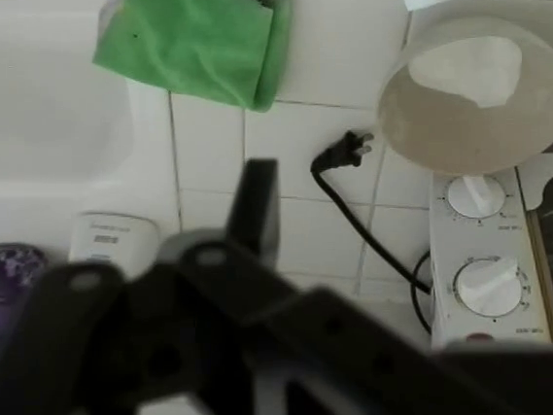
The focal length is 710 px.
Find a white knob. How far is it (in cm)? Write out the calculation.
Pixel: (488, 283)
Edges: (483, 259), (495, 316)
Span in the image = sqrt((495 - 483)^2 + (316 - 259)^2) = 58 px
True span ≈ 3.4 cm
Distance = focal length * true span / span in the image = 710 * 3.4 / 58 = 41.6 cm
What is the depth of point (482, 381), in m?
0.09
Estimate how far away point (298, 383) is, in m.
0.09
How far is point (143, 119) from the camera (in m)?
0.55
